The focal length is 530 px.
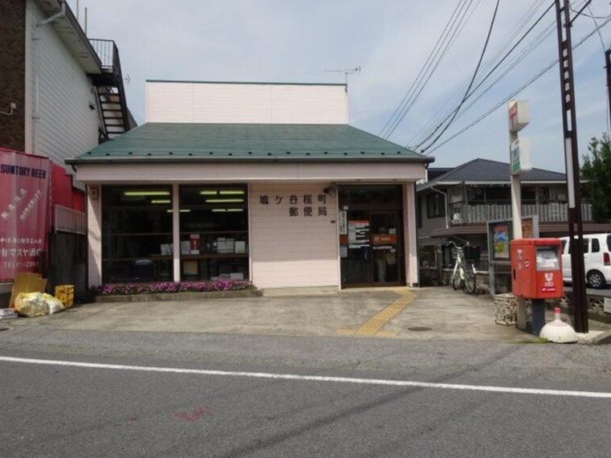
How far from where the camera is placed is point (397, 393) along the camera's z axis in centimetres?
566

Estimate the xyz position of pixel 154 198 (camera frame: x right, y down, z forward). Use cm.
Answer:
(-424, -85, 1498)

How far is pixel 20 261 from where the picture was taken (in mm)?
11838

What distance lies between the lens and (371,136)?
56.0 ft

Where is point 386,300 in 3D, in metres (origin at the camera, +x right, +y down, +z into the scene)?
(2.03, 1.78, 13.35)

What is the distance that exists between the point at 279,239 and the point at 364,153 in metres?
3.46

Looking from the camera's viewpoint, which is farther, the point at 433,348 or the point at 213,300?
the point at 213,300

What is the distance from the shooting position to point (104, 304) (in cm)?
1357

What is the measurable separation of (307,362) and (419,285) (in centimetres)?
1045

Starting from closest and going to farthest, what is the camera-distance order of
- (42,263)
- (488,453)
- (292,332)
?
(488,453), (292,332), (42,263)

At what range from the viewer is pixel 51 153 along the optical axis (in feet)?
52.3

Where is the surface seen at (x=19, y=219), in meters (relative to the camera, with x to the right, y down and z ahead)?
(-6.33, -0.21, 11.84)

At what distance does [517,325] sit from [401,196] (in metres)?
6.85

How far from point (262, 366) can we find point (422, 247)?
76.5 feet

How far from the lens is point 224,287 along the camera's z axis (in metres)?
14.5

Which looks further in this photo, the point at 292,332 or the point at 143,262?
the point at 143,262

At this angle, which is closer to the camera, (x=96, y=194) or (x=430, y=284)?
(x=96, y=194)

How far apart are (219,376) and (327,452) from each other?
264 centimetres

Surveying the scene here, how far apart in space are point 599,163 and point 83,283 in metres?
26.9

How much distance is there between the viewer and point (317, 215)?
1552cm

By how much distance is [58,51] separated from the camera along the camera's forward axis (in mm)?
16840

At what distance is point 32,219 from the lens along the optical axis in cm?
1219

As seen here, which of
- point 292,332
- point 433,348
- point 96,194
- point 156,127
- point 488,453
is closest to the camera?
point 488,453
